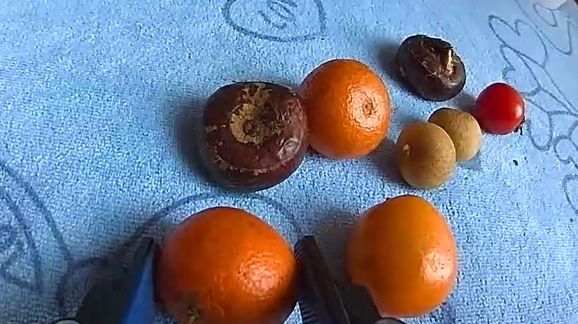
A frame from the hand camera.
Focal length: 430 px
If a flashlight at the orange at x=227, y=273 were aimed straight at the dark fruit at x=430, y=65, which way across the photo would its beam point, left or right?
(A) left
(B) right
B
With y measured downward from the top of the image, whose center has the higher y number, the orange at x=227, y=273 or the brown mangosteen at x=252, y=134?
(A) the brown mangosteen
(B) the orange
B
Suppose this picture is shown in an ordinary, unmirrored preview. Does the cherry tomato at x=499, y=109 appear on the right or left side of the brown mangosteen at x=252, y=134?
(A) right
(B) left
A
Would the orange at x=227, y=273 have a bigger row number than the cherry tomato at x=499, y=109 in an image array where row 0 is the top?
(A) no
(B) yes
B
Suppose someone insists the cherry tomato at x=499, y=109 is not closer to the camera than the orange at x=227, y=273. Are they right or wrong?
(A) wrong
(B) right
B
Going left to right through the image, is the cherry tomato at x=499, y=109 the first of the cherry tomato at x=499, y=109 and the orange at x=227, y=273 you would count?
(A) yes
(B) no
B
